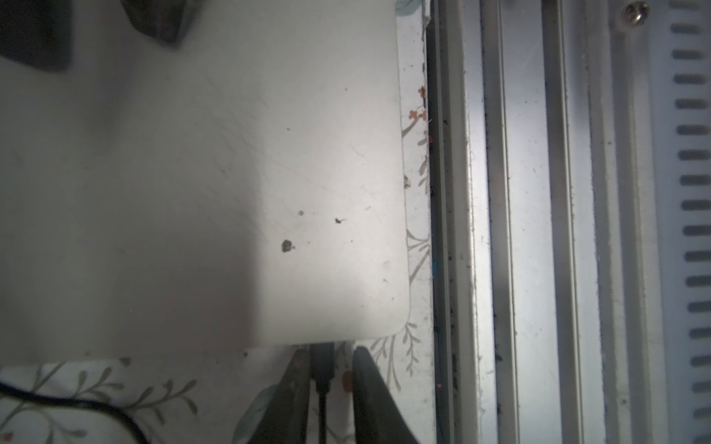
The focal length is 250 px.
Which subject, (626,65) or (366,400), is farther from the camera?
(626,65)

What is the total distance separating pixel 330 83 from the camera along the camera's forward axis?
0.095 metres

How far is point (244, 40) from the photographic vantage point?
9.2cm

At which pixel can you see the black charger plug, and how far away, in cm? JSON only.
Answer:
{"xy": [322, 363], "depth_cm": 9.6}

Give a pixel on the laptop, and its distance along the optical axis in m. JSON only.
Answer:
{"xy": [193, 192], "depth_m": 0.090}

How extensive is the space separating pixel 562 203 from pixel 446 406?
0.326ft

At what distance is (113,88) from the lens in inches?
3.47

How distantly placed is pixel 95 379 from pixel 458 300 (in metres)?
0.148

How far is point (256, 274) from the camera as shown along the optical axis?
8.9 cm

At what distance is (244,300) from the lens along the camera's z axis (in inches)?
3.49

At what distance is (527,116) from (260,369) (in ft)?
0.494

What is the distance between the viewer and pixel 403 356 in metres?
0.103

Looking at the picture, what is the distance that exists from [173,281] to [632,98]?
7.97 inches

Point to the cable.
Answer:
[322,415]

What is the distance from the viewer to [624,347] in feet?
0.355

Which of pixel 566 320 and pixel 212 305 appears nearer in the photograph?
pixel 212 305

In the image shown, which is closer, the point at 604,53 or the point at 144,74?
the point at 144,74

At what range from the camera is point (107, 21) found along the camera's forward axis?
0.088 m

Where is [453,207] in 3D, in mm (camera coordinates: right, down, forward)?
(52, -5, 112)

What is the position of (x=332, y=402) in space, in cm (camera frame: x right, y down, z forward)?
(-0.3, 6.9, 10.1)
